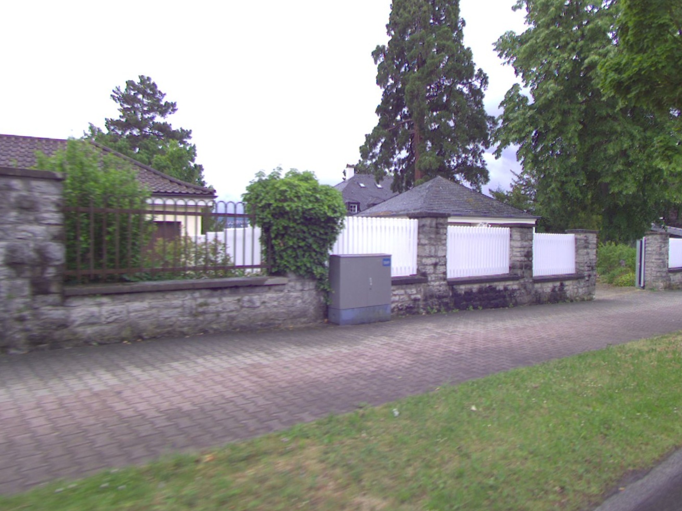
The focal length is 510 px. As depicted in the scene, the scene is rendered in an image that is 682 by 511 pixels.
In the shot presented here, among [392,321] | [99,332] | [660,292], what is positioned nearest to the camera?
[99,332]

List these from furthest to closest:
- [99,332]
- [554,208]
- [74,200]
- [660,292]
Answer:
[554,208] → [660,292] → [74,200] → [99,332]

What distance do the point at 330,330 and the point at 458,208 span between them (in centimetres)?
1484

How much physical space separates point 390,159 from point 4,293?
36.1 metres

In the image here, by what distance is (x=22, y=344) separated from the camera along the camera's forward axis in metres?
5.80

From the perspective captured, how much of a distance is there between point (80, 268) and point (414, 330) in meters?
4.64

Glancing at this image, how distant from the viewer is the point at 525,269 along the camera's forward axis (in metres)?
12.1

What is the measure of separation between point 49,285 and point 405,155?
35507 millimetres

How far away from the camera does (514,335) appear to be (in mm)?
7741

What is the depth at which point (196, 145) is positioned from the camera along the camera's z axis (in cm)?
4625

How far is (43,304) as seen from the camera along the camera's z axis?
5.93 meters

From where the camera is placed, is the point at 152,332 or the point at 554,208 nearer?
the point at 152,332

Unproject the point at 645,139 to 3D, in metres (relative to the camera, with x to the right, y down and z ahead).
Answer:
(15.82, -5.78, 26.27)

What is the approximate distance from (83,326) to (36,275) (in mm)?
773

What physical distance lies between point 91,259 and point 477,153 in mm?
31684

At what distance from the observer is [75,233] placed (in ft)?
21.2

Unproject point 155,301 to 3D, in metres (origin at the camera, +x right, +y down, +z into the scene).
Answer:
(-2.39, 0.58, 6.71)

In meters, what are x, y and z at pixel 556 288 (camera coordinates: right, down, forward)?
(5.47, 0.81, 12.94)

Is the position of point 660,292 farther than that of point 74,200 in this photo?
Yes

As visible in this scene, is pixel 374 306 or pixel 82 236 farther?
pixel 374 306

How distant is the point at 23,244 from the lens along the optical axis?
5.79 m

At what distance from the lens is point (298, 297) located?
26.5ft

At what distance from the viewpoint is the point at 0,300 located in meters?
5.68
